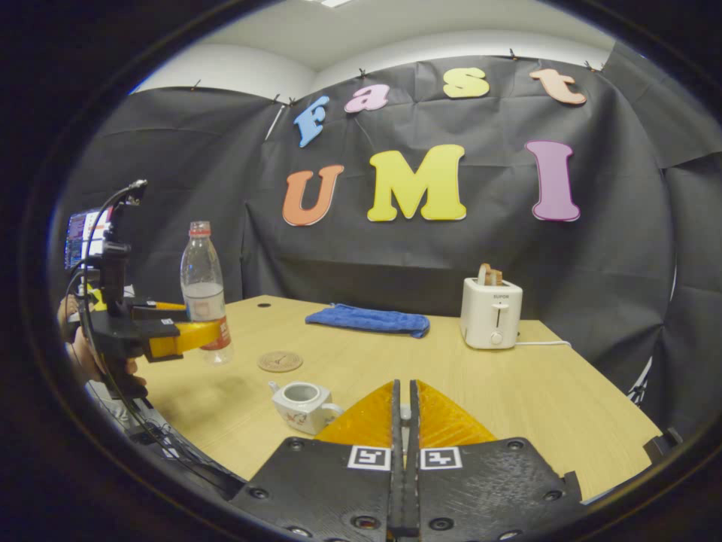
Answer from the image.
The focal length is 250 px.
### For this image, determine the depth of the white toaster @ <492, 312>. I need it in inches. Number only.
17.5

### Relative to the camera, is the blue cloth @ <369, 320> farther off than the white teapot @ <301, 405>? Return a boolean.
True

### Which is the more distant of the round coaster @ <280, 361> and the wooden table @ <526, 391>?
round coaster

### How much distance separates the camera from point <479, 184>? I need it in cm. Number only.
62.5

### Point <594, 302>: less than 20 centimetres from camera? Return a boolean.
False

